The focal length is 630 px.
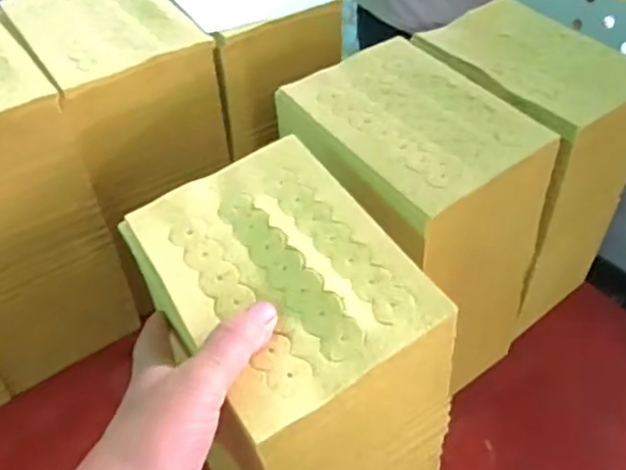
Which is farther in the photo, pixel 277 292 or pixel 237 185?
pixel 237 185

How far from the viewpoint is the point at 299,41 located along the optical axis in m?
0.513

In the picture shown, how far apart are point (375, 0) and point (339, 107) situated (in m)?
0.893

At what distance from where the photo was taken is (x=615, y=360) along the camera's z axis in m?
0.555

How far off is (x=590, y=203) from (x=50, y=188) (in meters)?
0.411

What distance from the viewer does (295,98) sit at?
1.433 feet

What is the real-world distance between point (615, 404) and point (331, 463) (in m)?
0.315

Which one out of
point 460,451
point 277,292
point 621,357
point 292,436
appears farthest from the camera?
point 621,357

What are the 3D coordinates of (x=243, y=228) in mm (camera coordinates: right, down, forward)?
(-39, -4, 359)

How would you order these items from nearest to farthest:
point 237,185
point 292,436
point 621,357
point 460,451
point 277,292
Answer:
point 292,436, point 277,292, point 237,185, point 460,451, point 621,357

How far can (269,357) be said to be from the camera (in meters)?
0.307

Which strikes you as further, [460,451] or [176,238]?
[460,451]

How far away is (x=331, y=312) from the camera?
0.316m

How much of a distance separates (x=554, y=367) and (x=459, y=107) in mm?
265

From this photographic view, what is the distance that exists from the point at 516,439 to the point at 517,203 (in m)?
0.209

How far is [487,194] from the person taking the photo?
0.386 m

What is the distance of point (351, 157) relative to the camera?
403 millimetres

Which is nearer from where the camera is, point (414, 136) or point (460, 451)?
point (414, 136)

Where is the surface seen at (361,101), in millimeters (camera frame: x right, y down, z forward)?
(34, -93, 436)

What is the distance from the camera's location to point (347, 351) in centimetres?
30.3

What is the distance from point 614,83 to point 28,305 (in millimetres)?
471

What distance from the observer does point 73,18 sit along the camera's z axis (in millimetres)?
493

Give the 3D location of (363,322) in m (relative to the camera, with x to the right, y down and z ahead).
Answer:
(0.025, 0.043, 0.309)
